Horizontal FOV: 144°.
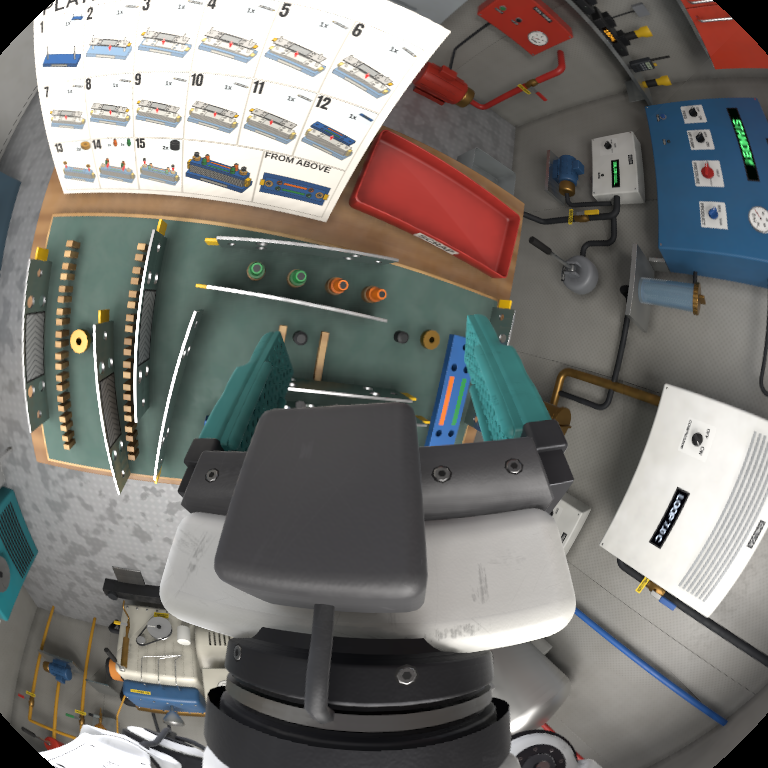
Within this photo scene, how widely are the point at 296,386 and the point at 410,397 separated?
0.175 meters

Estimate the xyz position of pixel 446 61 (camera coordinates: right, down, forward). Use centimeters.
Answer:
(34.5, -178.1, 97.5)

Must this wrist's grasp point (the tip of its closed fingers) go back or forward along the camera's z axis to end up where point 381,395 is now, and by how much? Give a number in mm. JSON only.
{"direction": "forward", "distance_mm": 274}

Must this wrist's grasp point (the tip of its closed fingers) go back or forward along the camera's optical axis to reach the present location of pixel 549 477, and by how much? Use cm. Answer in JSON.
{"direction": "back", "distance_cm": 8.4}

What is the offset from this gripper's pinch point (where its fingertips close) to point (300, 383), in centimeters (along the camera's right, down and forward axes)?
(-10.6, 2.0, 23.7)

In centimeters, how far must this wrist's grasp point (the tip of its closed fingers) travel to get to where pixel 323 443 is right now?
11.1

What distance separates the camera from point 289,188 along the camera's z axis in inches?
12.45

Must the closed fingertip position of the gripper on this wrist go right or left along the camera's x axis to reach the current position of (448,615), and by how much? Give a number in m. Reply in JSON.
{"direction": "right", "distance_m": 0.017}

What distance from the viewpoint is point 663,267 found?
0.741 meters

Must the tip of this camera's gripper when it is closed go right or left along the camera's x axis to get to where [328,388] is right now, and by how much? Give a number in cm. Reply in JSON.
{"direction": "left", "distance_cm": 6.9}

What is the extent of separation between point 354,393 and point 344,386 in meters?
0.034

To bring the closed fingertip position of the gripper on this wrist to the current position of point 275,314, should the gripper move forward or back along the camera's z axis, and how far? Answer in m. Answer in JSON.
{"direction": "forward", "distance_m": 0.229}

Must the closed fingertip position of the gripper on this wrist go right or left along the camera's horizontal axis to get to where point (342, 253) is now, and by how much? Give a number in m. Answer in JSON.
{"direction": "left", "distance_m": 0.047}

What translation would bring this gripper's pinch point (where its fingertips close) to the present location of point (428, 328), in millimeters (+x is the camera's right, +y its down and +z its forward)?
(78, -70, 335)

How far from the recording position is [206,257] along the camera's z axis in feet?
1.065

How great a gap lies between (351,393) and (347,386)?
38 millimetres

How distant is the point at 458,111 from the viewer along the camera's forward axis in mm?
1247

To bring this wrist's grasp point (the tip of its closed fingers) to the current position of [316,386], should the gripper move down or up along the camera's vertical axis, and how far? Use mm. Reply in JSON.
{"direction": "down", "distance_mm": 24}

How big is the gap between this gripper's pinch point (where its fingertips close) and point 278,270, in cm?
28.5

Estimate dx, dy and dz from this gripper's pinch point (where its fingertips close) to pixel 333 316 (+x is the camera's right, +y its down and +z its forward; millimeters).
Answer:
(-66, -75, 264)
